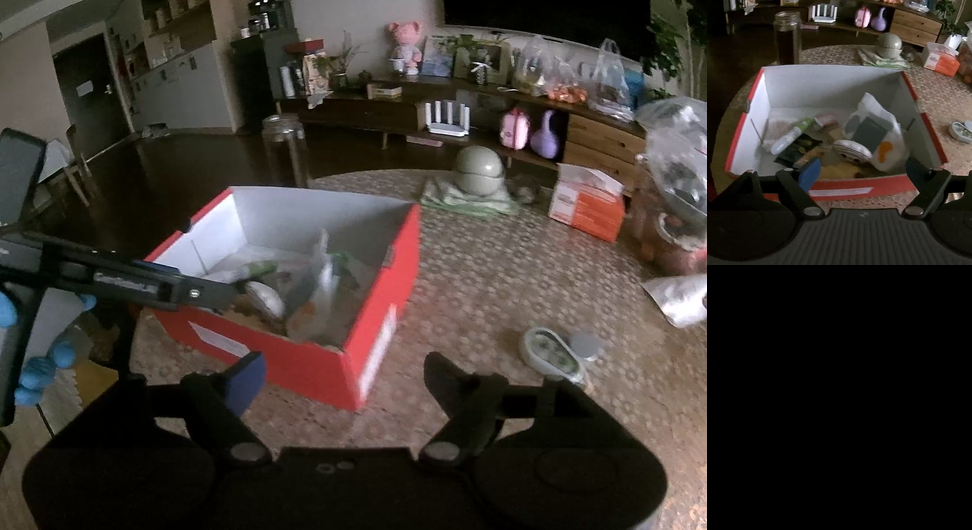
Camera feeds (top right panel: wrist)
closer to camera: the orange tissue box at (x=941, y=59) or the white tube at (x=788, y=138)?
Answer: white tube
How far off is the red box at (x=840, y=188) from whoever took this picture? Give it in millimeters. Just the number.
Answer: 193
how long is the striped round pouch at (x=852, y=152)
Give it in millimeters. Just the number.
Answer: 56
